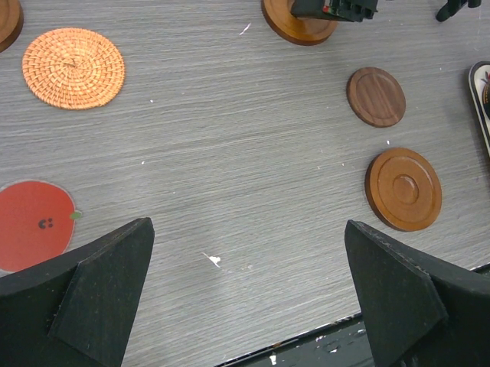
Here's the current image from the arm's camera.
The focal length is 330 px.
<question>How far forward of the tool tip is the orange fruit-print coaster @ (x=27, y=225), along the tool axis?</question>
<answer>8.6 cm.</answer>
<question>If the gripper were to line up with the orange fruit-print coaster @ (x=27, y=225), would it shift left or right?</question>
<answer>Left.</answer>
